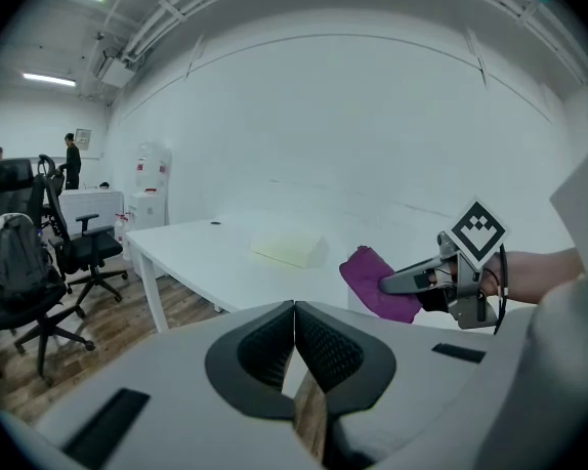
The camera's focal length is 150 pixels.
Q: If I'm looking through this camera, how far away is the cloth at 376,286? No need to be exact. Spell it out.
A: twenty-three centimetres
Q: Compute the depth of the block at 287,249 in camera coordinates. No need to be exact. Spell it out.
A: fifty-seven centimetres
Q: distance from camera to the surface at 204,109? No need to be exact. Spell it out.
A: ninety-five centimetres
Q: I'd like the distance from the camera to the surface at 330,296. No need to be exact. Spell it out.
A: forty-one centimetres
Q: Depth reading at the surface at 273,115? No need to be exact. Spell it out.
A: eighty centimetres
Q: Would you say the surface at 239,127 lies more than 200 centimetres from where the camera is?
A: nope
